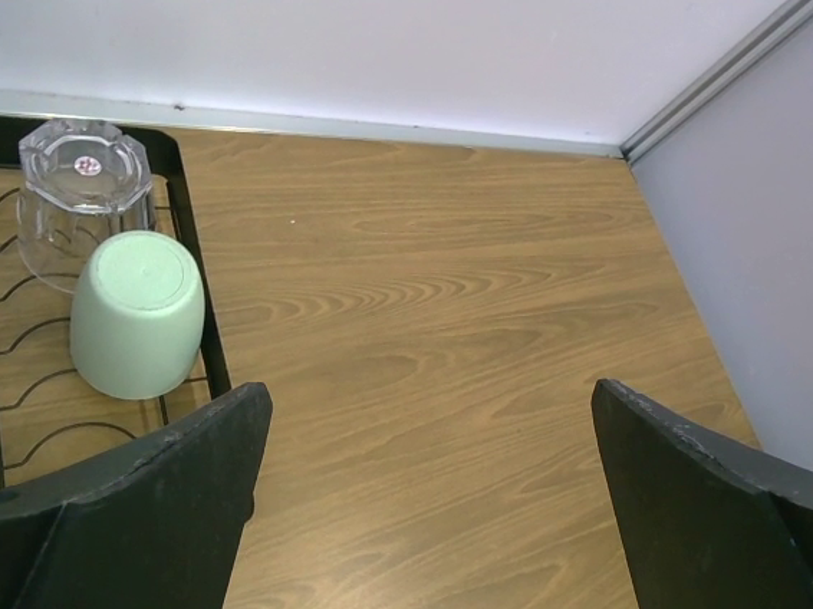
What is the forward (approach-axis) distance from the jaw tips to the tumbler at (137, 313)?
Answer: roughly 10.9 cm
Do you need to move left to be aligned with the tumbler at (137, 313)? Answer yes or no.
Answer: yes
